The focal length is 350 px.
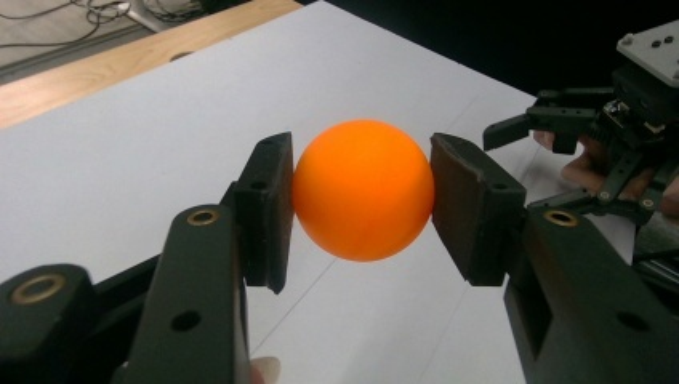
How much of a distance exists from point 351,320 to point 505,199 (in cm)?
18.2

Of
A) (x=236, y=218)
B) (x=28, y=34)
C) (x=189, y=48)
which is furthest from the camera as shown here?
(x=28, y=34)

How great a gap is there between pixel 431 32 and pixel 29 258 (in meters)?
1.011

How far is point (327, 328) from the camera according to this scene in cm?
23.0

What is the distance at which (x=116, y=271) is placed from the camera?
23.4 centimetres

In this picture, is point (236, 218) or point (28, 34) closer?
point (236, 218)

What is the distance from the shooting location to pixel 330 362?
0.217m

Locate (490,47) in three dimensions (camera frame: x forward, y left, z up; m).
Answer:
(0.911, -0.400, 0.383)

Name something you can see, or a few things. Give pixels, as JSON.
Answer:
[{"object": "orange ball", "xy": [364, 189]}]

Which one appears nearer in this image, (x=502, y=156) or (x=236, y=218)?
(x=236, y=218)

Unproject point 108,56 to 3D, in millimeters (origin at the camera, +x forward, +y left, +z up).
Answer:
(432, 290, 170)

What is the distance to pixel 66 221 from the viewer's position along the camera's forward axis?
9.97 inches

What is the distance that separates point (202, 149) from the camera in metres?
0.319

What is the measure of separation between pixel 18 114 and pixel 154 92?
13.3cm

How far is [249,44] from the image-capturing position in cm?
45.4

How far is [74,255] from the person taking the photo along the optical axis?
0.237 meters

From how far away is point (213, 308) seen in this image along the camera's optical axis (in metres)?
0.054

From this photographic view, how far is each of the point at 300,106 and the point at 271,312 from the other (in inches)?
9.06
